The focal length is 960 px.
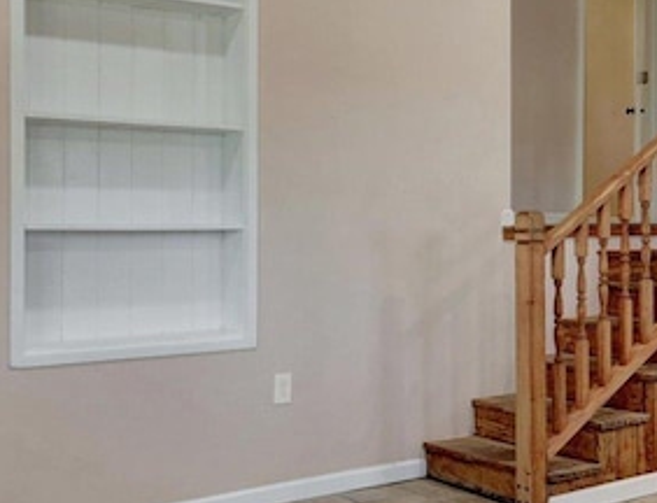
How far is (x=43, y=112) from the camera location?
336 cm

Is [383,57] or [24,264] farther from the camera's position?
[383,57]

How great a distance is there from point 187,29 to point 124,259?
94cm

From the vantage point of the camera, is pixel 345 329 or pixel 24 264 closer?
pixel 24 264

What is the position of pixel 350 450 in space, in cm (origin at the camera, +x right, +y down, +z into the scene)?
(10, 84, 402)

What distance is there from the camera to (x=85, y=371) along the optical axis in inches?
134

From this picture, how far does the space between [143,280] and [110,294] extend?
0.14 metres

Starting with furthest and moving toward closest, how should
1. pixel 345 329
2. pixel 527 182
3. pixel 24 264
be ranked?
1. pixel 527 182
2. pixel 345 329
3. pixel 24 264

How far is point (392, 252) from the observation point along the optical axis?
13.6ft

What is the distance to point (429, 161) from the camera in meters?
4.27

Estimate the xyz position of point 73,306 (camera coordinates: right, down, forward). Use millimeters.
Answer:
(-923, 200, 3550)

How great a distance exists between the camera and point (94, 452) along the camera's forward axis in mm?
3427

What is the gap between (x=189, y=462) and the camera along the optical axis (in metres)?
3.62

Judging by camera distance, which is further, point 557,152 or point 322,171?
point 557,152

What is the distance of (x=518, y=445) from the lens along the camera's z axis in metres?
3.63

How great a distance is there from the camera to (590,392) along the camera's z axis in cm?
382

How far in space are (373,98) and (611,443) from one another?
1740 mm

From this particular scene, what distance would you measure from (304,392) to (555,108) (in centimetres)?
263

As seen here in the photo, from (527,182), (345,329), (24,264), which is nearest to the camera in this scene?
(24,264)

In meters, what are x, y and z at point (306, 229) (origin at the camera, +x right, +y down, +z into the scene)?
(-0.09, -0.09, 3.88)

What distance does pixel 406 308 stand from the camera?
4.19m

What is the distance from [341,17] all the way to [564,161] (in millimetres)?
2179

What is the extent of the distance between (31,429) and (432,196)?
195 cm
